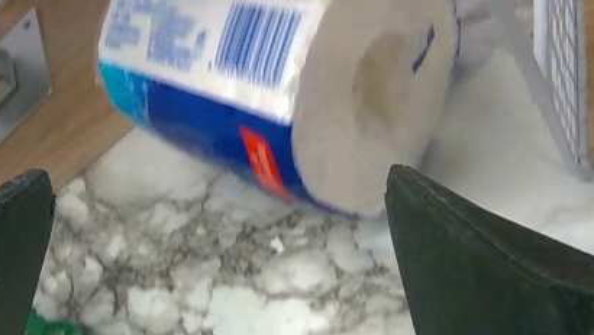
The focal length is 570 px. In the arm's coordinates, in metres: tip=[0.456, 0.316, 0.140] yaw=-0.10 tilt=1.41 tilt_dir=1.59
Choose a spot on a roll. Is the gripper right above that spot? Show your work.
Roll: pixel (283, 52)
Spot straight below the gripper: (398, 267)
Gap right in the image ≈ 0.013 m (measured parallel to the ground, though from here the point appears left of the landing spot)
Gap up in the image ≈ 0.044 m
Image right, in the arm's axes = (cos(yaw), sin(yaw)) = (cos(-0.10), sin(-0.10)) = (0.995, -0.100)
Image up, in the arm's axes = (-sin(yaw), cos(yaw)) = (0.100, 0.995)
Move = gap right · image right + gap up · image up = 0.013 · (0.995, -0.100) + 0.044 · (0.100, 0.995) = (0.017, 0.042) m
Target = tip + move = (0.456, 0.316) + (0.017, 0.042) = (0.473, 0.358) m
Length of the move = √(0.017² + 0.042²) = 0.045 m
Lined up (within 0.02 m)? 0.045 ≥ 0.02, so no
